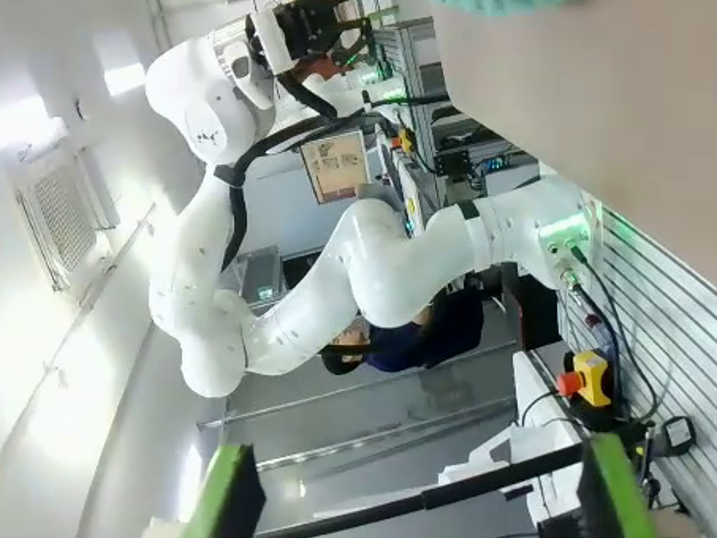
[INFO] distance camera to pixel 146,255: 3.85 m.
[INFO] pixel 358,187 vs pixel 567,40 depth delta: 2.87 m.
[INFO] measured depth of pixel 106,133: 3.70 m.
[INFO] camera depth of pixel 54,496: 2.11 m.
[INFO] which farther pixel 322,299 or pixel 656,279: Pixel 322,299.
